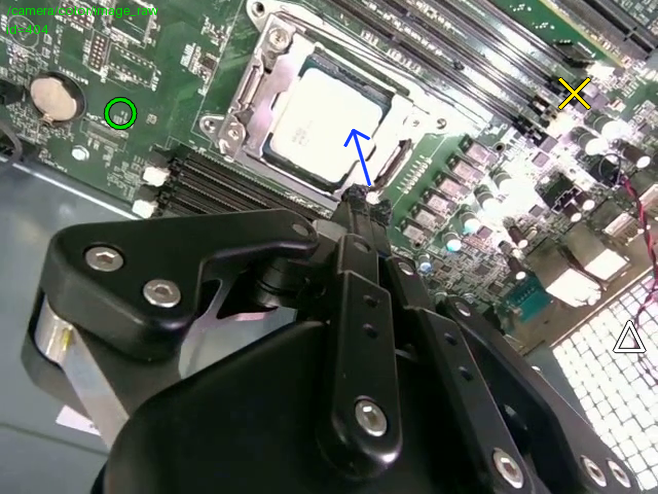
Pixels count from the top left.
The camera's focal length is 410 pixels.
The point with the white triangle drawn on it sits 18.6 centimeters from the camera.
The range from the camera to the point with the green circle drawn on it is 19.2 centimeters.
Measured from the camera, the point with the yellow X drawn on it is 16.7 centimeters away.
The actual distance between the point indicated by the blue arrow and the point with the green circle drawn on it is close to 11.0 centimeters.
